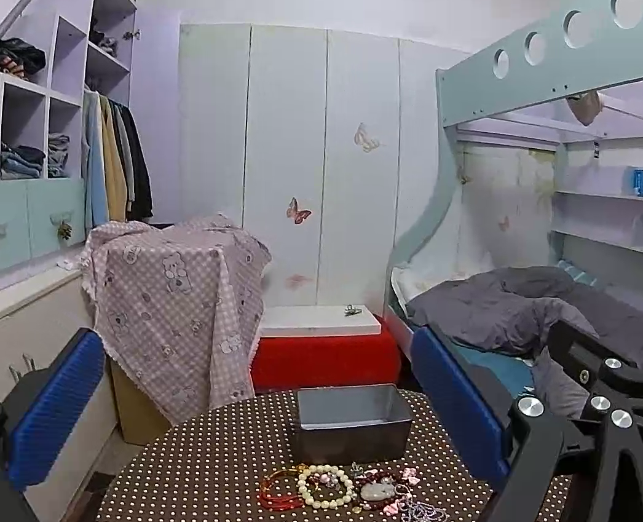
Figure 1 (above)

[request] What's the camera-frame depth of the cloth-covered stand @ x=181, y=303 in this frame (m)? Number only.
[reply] 1.16
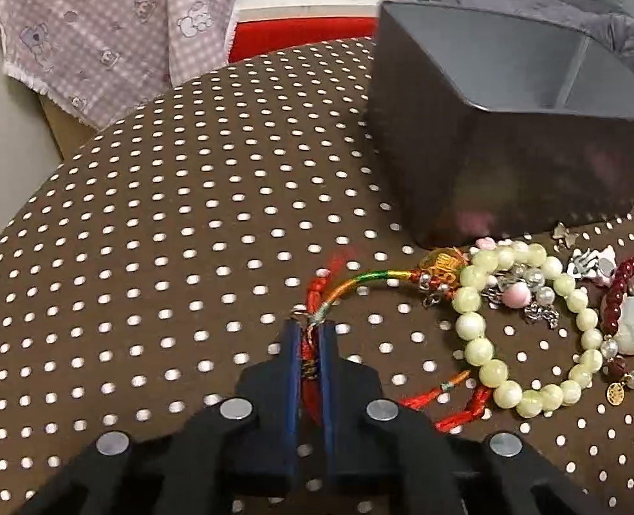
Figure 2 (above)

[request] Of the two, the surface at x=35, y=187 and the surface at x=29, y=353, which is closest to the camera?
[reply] surface at x=29, y=353
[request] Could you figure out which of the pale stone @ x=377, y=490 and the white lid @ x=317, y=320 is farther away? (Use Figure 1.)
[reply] white lid
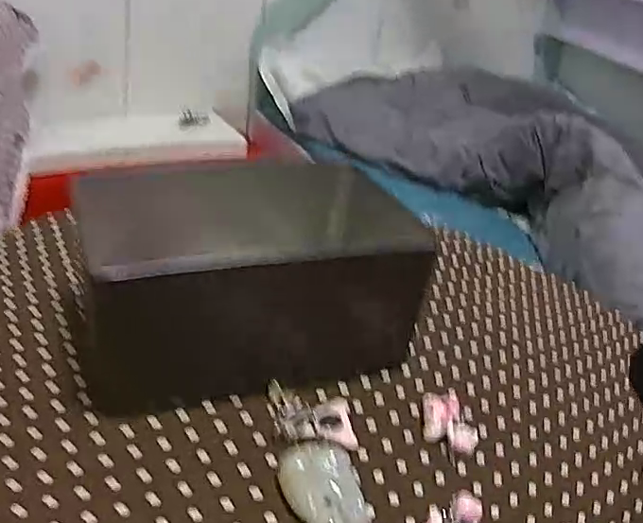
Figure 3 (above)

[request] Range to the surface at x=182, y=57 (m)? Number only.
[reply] 1.64
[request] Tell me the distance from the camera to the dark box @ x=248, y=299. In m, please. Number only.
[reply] 0.22
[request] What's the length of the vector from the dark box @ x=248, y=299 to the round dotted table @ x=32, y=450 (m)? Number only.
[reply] 0.10
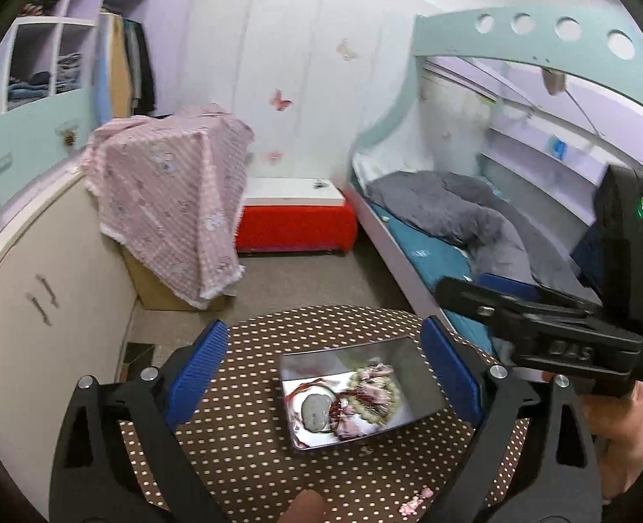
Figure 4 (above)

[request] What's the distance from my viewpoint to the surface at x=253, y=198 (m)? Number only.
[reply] 1.31
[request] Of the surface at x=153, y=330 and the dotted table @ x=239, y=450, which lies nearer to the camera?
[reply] dotted table @ x=239, y=450
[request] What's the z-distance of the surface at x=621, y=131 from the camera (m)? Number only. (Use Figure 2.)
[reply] 0.12
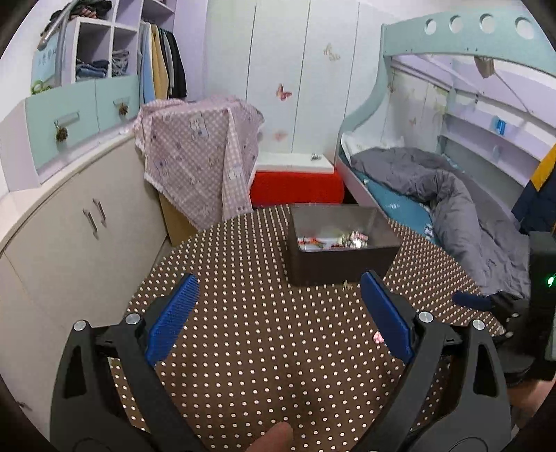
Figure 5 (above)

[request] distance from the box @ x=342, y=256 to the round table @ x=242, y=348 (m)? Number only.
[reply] 0.16
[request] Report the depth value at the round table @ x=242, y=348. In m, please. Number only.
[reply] 0.20
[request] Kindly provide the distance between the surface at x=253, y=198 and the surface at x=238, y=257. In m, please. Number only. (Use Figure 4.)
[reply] 0.39
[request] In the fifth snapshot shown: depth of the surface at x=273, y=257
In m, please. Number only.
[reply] 0.32
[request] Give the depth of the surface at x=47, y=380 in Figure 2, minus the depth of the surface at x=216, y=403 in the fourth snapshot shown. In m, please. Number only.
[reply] -0.12
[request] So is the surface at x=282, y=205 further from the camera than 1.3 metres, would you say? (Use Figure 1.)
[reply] yes
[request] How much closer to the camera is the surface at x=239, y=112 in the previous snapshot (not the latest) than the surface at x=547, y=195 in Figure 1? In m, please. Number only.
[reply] 0.84
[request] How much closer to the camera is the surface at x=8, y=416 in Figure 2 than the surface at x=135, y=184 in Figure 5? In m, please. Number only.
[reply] 0.73
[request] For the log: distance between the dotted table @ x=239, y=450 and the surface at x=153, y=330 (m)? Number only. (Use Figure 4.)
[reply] 1.07
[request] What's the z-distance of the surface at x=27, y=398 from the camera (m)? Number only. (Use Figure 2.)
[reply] 0.11
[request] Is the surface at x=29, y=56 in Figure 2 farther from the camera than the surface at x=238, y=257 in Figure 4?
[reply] no
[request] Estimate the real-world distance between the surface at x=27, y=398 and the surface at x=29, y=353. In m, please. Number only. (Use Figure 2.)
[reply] 0.02
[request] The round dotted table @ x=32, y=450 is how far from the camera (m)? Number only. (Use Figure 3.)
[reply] 0.19
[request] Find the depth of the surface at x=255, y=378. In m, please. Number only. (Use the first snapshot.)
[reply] 1.67
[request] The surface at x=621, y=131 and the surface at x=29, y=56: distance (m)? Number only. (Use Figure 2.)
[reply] 1.05
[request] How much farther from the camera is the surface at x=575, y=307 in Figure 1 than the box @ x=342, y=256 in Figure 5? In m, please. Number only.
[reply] 0.82
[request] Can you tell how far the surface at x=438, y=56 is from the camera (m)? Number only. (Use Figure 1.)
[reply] 1.84
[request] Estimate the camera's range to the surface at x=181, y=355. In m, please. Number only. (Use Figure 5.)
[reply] 0.18
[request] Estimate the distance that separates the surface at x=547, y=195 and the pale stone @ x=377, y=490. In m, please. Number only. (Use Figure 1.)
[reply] 2.29
